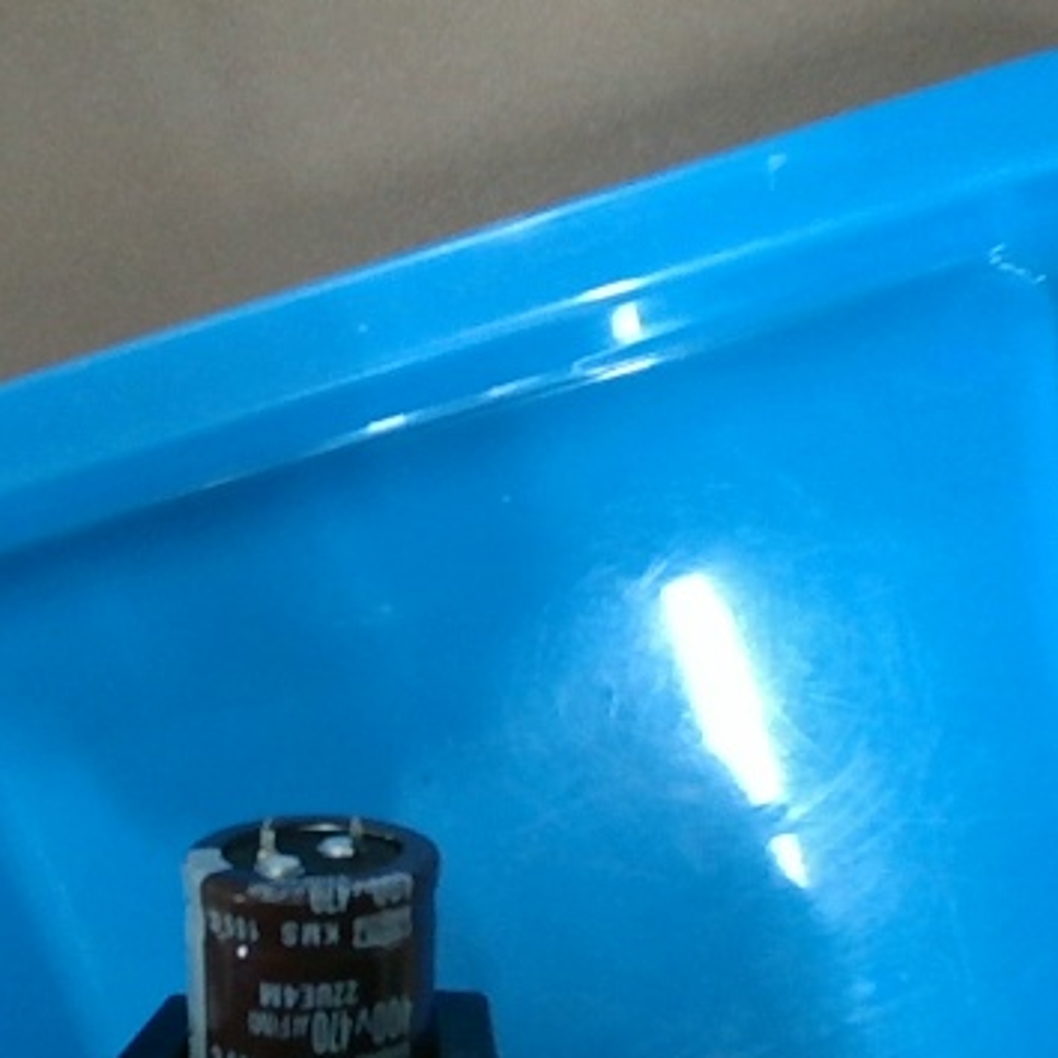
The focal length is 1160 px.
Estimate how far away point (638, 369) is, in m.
0.178
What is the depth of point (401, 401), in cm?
16.9
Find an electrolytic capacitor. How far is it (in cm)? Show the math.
Position in the image: (315, 1056)
Edges: (192, 1046), (428, 1046)
Size in the image = 428 - 192 = 236 px
Real size ~ 2.7 cm
Distance from the camera = focal length * real size / size in the image = 1160 * 2.7 / 236 = 13.3 cm
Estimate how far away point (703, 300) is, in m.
0.159
